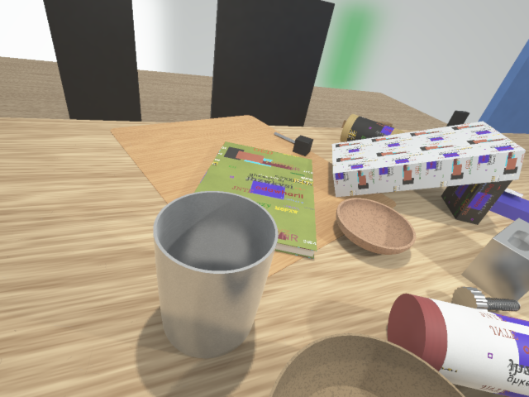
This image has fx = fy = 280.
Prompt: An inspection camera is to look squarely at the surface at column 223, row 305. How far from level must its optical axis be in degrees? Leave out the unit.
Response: 1

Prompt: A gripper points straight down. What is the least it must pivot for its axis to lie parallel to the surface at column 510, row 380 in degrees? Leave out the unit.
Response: 20

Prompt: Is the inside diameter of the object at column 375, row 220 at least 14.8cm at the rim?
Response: No

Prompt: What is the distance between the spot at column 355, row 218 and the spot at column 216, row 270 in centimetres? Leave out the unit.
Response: 20.3

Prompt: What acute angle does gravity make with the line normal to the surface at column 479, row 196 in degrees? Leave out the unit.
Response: 90

